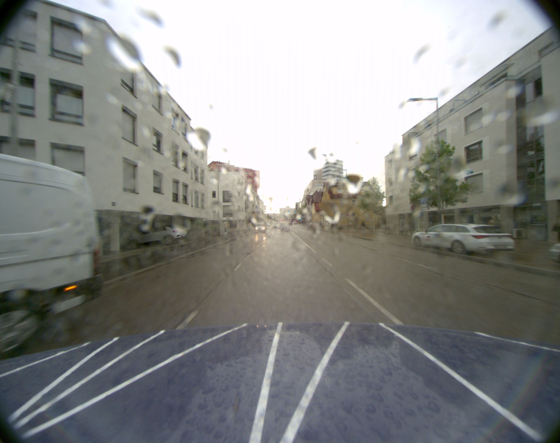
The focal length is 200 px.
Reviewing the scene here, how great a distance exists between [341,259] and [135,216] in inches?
554

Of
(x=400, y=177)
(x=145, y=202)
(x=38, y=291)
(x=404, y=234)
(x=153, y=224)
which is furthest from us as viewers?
(x=400, y=177)

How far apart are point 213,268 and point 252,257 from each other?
7.45 ft

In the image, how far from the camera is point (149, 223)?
60.1 ft

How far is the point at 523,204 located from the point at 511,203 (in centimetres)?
64

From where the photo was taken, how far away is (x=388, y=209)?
33.9 meters

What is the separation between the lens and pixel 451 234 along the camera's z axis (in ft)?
32.6

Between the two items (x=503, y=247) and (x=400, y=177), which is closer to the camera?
(x=503, y=247)

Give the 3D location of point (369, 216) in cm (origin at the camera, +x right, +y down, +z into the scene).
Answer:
(1900, -157, 4234)

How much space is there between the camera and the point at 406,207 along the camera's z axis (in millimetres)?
29046

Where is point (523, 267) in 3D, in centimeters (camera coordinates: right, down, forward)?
(877, 158, 711)

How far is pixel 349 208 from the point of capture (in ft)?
138

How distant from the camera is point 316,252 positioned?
1038 centimetres

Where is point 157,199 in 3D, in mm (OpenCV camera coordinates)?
(-8367, -1603, 13279)

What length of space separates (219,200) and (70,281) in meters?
36.5

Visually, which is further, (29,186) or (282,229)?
(282,229)

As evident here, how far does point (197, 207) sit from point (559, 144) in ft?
94.9

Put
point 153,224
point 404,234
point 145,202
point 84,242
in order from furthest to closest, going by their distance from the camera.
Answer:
1. point 404,234
2. point 153,224
3. point 145,202
4. point 84,242

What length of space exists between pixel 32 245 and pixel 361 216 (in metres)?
44.7

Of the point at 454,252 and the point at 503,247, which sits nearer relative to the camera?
the point at 503,247

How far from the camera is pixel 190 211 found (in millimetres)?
18019

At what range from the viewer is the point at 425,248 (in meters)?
11.8

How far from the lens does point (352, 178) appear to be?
46.0m
